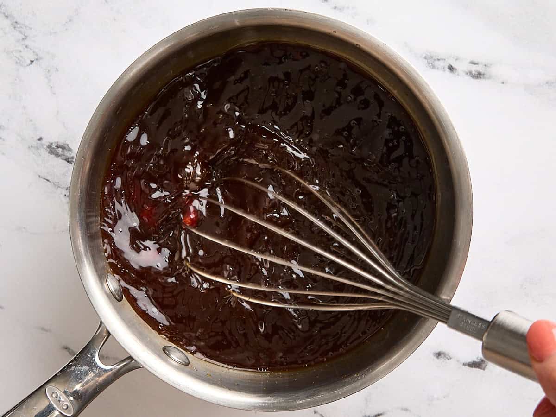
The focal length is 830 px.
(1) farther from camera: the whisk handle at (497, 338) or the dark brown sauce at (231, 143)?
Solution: The dark brown sauce.
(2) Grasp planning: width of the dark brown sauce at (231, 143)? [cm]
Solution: Approximately 16.3 cm.
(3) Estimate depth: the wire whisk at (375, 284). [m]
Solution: Approximately 0.417 m.
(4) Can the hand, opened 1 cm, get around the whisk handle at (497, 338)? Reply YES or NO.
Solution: NO.
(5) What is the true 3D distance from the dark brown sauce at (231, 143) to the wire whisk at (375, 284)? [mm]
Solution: Approximately 102 mm.
